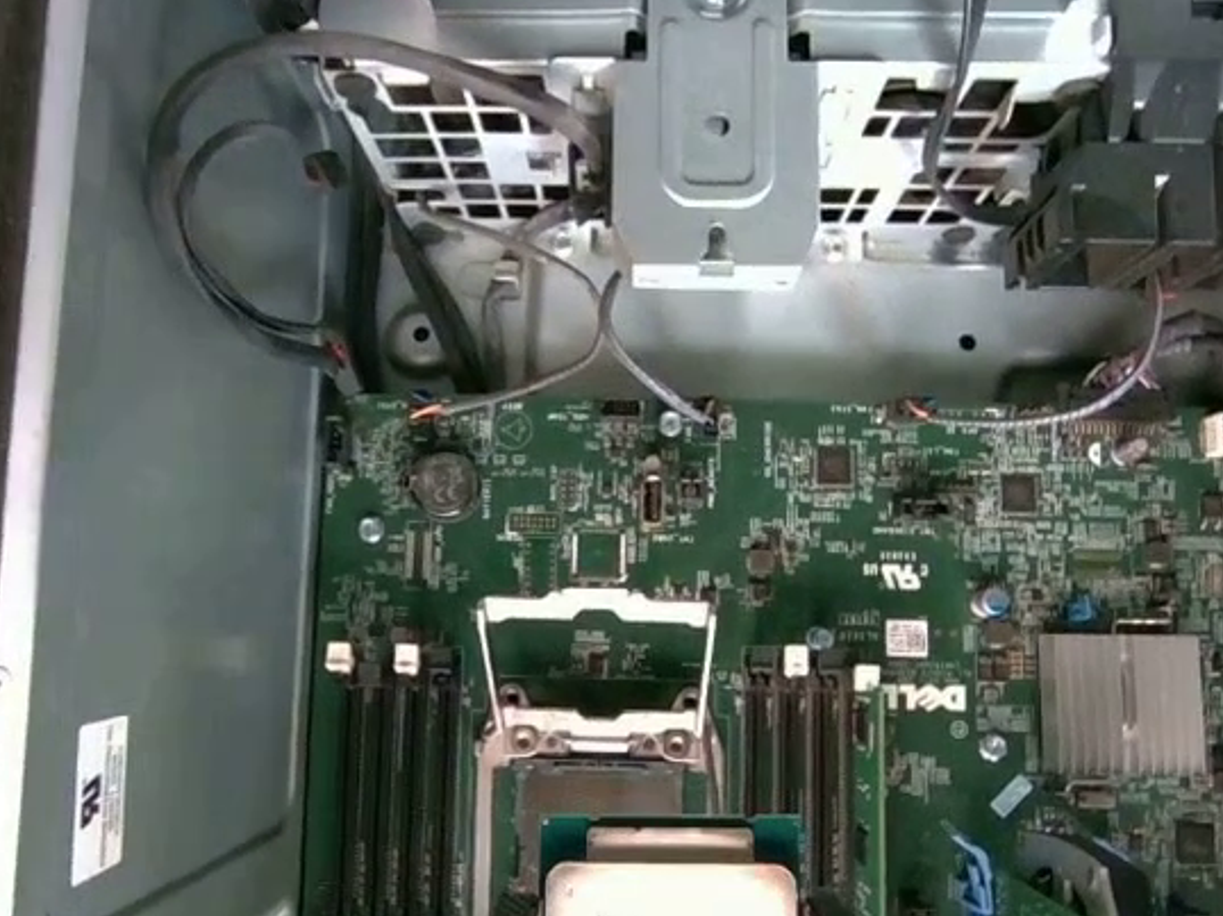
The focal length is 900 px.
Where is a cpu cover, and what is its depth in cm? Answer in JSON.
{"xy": [592, 721], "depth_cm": 27.2}
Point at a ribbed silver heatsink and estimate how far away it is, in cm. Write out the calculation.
Location: (1121, 705)
Edges: (1040, 708), (1203, 708)
Apparent span = 1203 - 1040 = 163 px
True span: about 4.6 cm
Distance from the camera = focal length * true span / apparent span = 900 * 4.6 / 163 = 25.4 cm
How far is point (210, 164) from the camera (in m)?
0.20
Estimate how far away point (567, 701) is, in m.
0.28
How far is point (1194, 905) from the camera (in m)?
0.27
